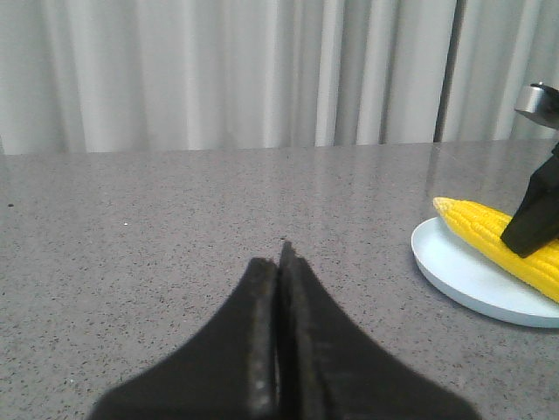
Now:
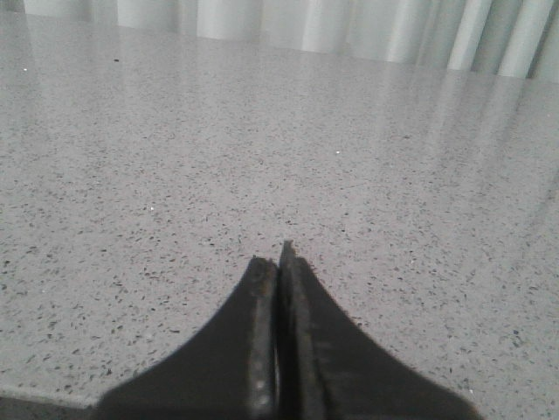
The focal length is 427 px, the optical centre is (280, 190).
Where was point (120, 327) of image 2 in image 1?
out of view
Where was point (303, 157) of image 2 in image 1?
[199, 287]
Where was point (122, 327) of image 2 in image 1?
out of view
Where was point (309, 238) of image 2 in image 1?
hidden
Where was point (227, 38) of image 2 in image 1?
[117, 154]
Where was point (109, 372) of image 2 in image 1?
out of view
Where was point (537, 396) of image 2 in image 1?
out of view
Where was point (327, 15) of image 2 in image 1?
[206, 121]
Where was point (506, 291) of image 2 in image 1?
hidden
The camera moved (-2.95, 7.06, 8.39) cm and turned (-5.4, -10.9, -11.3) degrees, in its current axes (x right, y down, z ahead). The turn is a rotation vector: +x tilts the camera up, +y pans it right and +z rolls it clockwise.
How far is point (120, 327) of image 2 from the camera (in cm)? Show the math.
In image 1: out of view, so can't triangulate
Depth by eye ≈ 17.6 cm
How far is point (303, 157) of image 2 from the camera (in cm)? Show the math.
In image 1: (199, 287)
Lens distortion: small
Without the rotation = (199, 287) rotated by (5.4, 10.9, 11.3) degrees = (268, 235)
Disparity in y = 235 - 157 = 78 px
Pixels from centre = 235 - 190 = 45 px
Depth = (focal length × move down - pixels from centre × move ahead) / disparity = (427 × 7.06 - 45 × 8.39) / 78 = (3014.62 - 377.55) / 78 = 2637.07 / 78 = 33.8 cm
